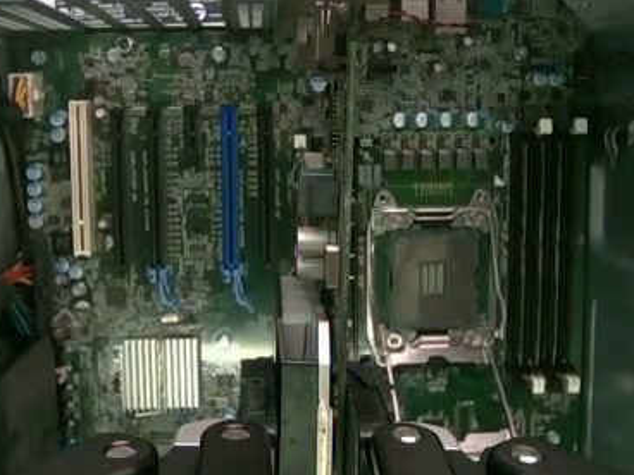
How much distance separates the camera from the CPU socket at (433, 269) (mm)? I'd say 390 millimeters.
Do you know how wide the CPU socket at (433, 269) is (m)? Probably around 0.077 meters.
